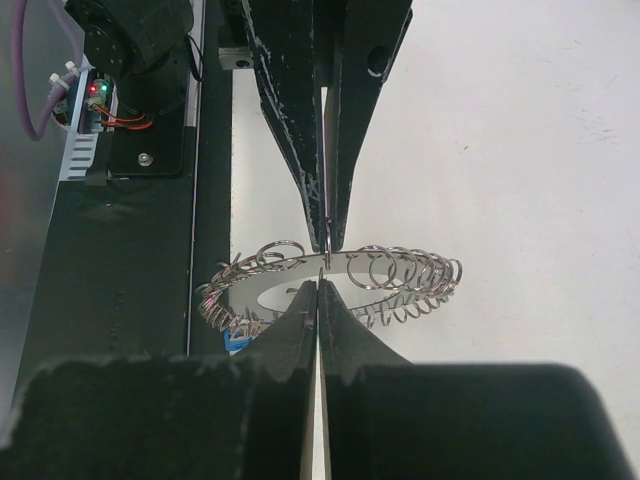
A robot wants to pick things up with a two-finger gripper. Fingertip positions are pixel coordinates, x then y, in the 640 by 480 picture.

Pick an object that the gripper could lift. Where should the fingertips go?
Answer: [[333, 245], [344, 314]]

